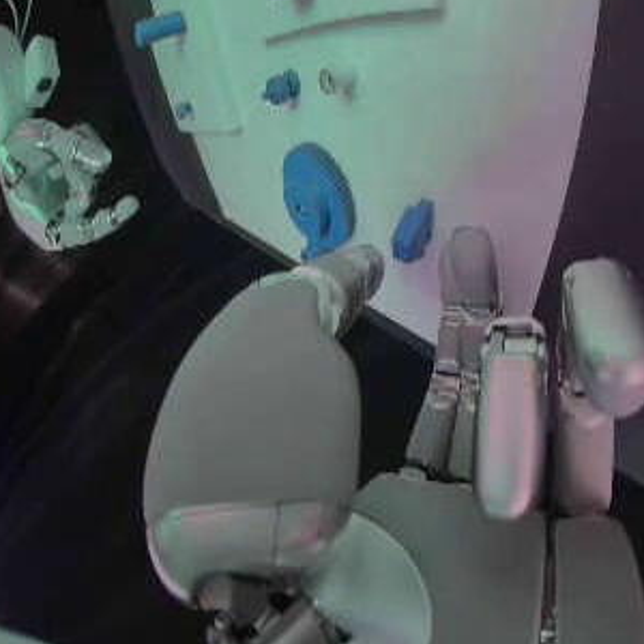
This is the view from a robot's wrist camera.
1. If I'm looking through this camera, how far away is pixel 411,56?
9.9 cm
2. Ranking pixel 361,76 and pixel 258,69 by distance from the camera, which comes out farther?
pixel 258,69
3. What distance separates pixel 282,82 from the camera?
14.8 cm
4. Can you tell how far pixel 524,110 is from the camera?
7.8 cm
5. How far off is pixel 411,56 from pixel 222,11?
14.0 cm
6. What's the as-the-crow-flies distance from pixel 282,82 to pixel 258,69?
3.8 cm
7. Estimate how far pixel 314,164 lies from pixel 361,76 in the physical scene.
5.9 cm
